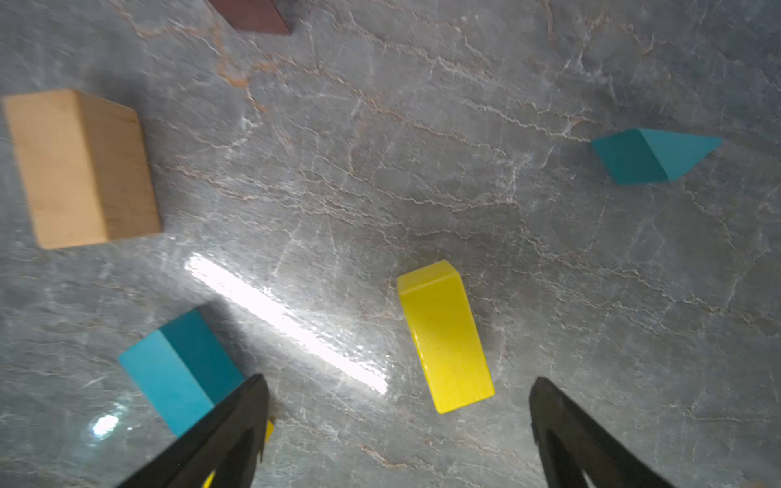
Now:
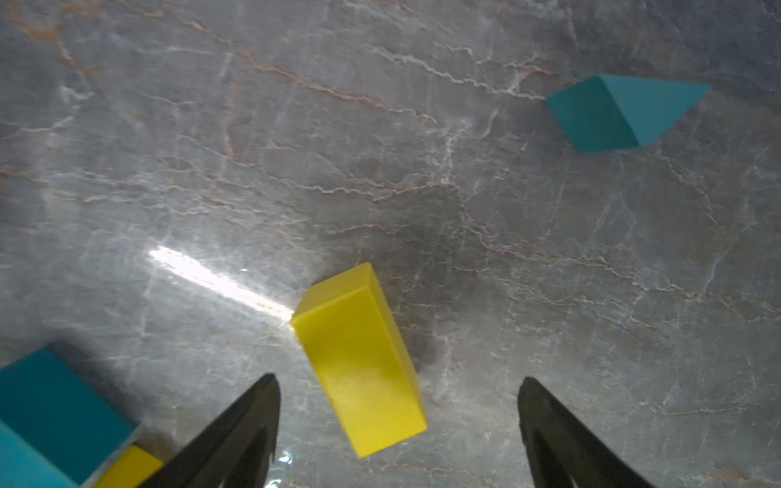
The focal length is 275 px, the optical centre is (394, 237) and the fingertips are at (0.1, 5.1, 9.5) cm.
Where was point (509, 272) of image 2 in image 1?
[557, 277]
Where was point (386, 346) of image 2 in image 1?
[469, 323]
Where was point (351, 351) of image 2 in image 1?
[440, 322]
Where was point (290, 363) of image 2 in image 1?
[375, 339]
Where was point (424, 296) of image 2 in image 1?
[487, 292]
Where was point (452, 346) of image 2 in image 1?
[507, 337]
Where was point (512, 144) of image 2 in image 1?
[563, 174]
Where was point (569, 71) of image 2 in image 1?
[610, 122]
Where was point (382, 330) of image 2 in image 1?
[466, 309]
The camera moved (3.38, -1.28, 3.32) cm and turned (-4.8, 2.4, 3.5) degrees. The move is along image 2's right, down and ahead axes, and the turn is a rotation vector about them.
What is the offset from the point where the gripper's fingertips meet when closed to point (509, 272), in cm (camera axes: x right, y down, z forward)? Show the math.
Same point in image 1: (557, 277)
Lens distortion: small
Without the rotation = (557, 277) rotated by (4.8, -2.4, -3.5) degrees = (542, 244)
Disparity in x = 542 − 509 = 33 px
Pixels from centre = 542 − 394 = 148 px
Depth = (focal length × move right − pixels from centre × move ahead) ÷ disparity = (275 × 3.38 − 148 × 3.32) ÷ 33 = (929.5 − 491.36) ÷ 33 = 438.14 ÷ 33 = 13.3 cm
Right of the camera = (x − centre x) × depth ÷ focal length = (509 − 394) × 13.3 ÷ 275 = 5.6 cm
Down from the camera = (y − centre y) × depth ÷ focal length = (272 − 237) × 13.3 ÷ 275 = 1.7 cm
Offset = (right, down, depth) − fingertips = (5.6, 1.7, 13.3) − (0.1, 5.1, 9.5) = (5.5, -3.4, 3.8) cm
If I closed now, would that point be between the fingertips? no
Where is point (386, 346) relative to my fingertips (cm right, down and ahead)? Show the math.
Same point in image 1: (469, 323)
Lens distortion: small
Without the rotation = (469, 323) rotated by (4.8, -2.4, -3.5) degrees = (460, 293)
Disparity in x = 460 − 386 = 74 px
Pixels from centre = 460 − 394 = 66 px
Depth = (focal length × move right − pixels from centre × move ahead) ÷ disparity = (275 × 3.38 − 66 × 3.32) ÷ 74 = (929.5 − 219.12) ÷ 74 = 710.38 ÷ 74 = 9.6 cm
Right of the camera ≈ -0.3 cm
Down from the camera ≈ 3.6 cm
Offset = (right, down, depth) − fingertips = (-0.3, 3.6, 9.6) − (0.1, 5.1, 9.5) = (-0.4, -1.5, 0.1) cm
If I closed now, would that point be between the fingertips? maybe
